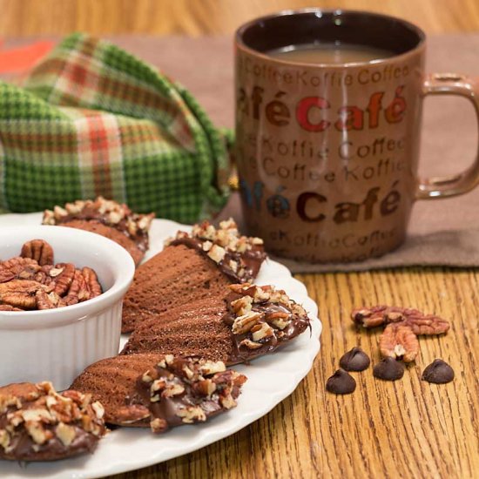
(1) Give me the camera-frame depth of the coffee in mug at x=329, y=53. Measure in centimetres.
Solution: 74.0 cm
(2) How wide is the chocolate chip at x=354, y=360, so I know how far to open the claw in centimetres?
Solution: 1.2 cm
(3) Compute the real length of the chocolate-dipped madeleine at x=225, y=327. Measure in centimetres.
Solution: 7.1 cm
